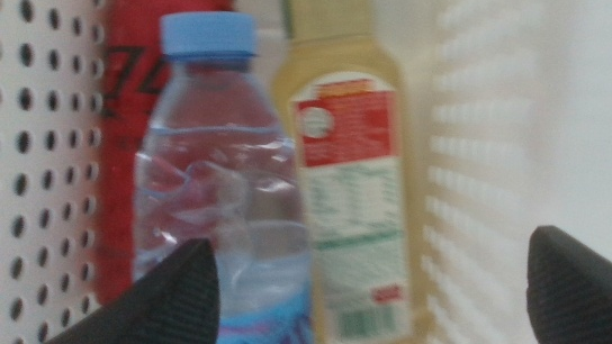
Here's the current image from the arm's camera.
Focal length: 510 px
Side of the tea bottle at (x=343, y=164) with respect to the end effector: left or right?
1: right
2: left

2

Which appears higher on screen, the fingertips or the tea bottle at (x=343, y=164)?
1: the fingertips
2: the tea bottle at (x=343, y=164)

2

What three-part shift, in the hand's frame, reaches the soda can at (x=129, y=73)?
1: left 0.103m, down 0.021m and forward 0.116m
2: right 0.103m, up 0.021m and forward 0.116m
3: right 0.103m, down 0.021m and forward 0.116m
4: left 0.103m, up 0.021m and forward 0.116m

4

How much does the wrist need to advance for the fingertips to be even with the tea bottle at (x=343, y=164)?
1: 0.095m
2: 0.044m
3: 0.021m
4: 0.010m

1

